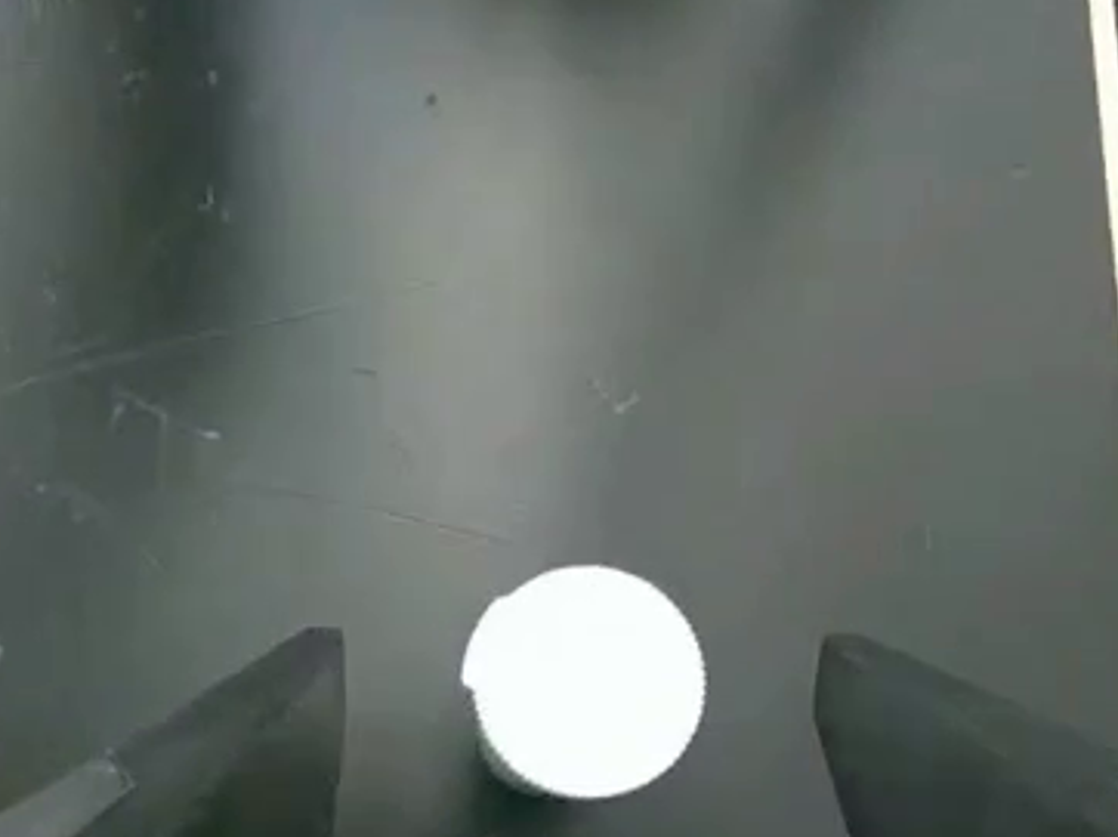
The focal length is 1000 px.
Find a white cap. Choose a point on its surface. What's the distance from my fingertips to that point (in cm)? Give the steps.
Where the fingertips would meet: at (589, 672), depth ≈ 11.0 cm
White cap: at (582, 671), depth ≈ 11.1 cm
Ahead = object depth - fingertip depth = 11.1 - 11.0 = 0.1 cm
Right of the fingertips ≈ -0.1 cm
Down from the fingertips ≈ 0.0 cm
Distance = √(ahead² + right² + down²) = √(0.1² + (-0.1)² + 0.0²) = 0.1 cm
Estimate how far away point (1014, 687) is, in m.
0.18
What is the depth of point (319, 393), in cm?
18.8
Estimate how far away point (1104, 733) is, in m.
0.18
